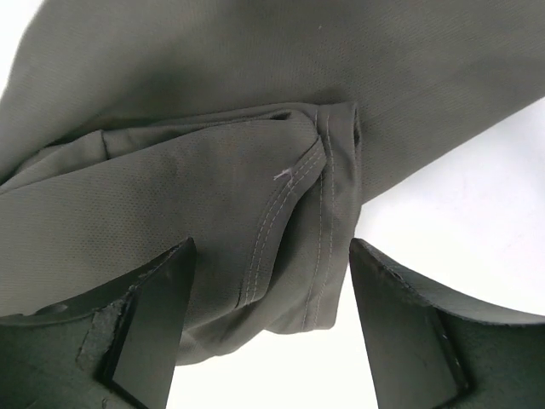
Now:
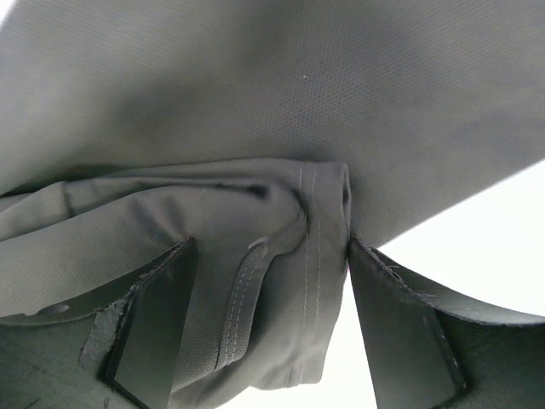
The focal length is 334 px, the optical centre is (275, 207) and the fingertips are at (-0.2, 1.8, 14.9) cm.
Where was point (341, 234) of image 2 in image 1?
[353, 172]
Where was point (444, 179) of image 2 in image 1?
[446, 119]
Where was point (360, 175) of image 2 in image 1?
[370, 117]
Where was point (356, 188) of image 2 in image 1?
[366, 131]
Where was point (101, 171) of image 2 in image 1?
[134, 123]
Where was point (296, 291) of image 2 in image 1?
[312, 230]
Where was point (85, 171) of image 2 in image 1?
[120, 123]
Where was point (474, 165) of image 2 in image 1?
[473, 105]
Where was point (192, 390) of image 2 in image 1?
[215, 329]
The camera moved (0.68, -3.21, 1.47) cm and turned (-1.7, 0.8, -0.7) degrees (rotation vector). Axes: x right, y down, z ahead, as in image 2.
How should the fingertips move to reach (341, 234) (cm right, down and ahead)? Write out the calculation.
In image 1: (353, 172)
Lens distortion: small
With the camera's turn undone = (353, 172) rotated by (1.7, -0.8, 0.7) degrees = (349, 163)
Shift in y = 163 - 234 = -71 px
Pixels from centre = 163 - 207 = -44 px
Depth = (focal length * move down - pixels from centre * move ahead) / shift = (334 * (-3.21) - (-44) * 1.47) / (-71) = (-1072.14 - (-64.68)) / (-71) = -1007.46 / (-71) = 14.2 cm
Right of the camera = (x - centre x) * depth / focal length = (341 - 275) * 14.2 / 334 = 2.8 cm
Down from the camera = (y - centre y) * depth / focal length = (234 - 207) * 14.2 / 334 = 1.1 cm
From the fingertips = (right, down, depth) - fingertips = (2.8, 1.1, 14.2) - (-0.2, 1.8, 14.9) = (3.0, -0.7, -0.7) cm
Between the fingers? maybe
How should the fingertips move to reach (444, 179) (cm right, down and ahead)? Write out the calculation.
In image 1: (446, 119)
Lens distortion: small
With the camera's turn undone = (446, 119) rotated by (1.7, -0.8, 0.7) degrees = (443, 111)
Shift in y = 111 - 179 = -68 px
Pixels from centre = 111 - 207 = -96 px
Depth = (focal length * move down - pixels from centre * move ahead) / shift = (334 * (-3.21) - (-96) * 1.47) / (-68) = (-1072.14 - (-141.12)) / (-68) = -931.02 / (-68) = 13.7 cm
Right of the camera = (x - centre x) * depth / focal length = (444 - 275) * 13.7 / 334 = 6.9 cm
Down from the camera = (y - centre y) * depth / focal length = (179 - 207) * 13.7 / 334 = -1.1 cm
From the fingertips = (right, down, depth) - fingertips = (6.9, -1.1, 13.7) - (-0.2, 1.8, 14.9) = (7.1, -2.9, -1.2) cm
Between the fingers? no
